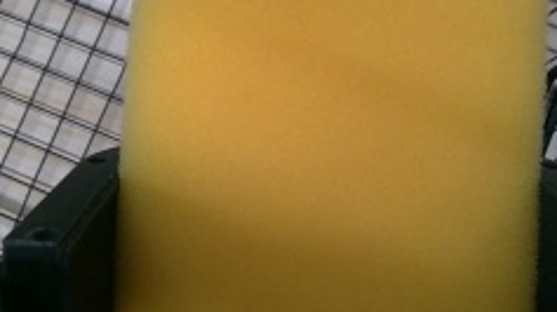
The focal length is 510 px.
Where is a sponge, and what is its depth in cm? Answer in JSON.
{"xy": [337, 148], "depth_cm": 7.9}
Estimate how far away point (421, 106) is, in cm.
7.9
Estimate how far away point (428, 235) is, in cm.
7.9
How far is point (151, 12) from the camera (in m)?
0.080
